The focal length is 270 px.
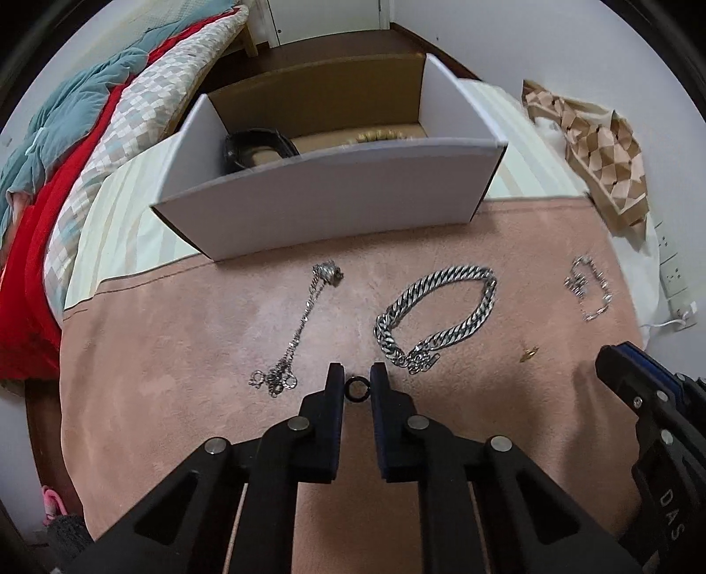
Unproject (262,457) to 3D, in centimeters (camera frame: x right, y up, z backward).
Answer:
(-2.4, -4.1, -5.9)

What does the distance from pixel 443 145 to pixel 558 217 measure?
0.448 feet

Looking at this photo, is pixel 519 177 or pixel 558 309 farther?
pixel 519 177

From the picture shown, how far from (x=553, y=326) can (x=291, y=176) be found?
17.1 cm

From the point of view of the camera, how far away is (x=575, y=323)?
135 millimetres

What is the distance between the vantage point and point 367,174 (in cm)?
11.3

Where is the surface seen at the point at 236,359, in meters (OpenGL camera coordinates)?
(-0.069, -0.035, -0.144)

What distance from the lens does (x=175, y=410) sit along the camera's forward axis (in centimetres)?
13.5

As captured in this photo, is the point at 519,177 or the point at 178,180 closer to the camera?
the point at 178,180

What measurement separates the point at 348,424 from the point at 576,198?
254mm

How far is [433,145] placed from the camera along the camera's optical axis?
0.323ft

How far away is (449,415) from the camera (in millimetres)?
127

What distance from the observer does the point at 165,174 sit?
0.109 metres

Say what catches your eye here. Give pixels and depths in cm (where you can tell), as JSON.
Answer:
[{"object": "white cardboard box", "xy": [331, 199], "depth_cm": 12.7}, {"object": "small black metal ring", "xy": [356, 390]}, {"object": "pink blanket", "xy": [177, 353], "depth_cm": 14.8}]

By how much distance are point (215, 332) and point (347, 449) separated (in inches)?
4.07

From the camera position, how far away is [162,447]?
0.127 metres

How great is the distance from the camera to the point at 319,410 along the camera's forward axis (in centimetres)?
8.5

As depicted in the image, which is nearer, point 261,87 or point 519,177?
point 261,87
